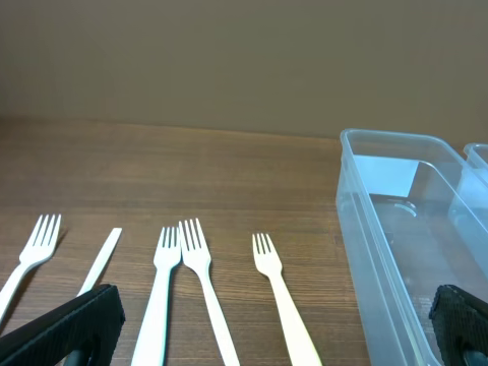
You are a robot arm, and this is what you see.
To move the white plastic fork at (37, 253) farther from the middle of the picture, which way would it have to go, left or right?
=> Left
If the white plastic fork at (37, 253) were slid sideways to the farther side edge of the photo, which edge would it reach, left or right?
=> Right
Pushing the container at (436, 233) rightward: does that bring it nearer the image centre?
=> No
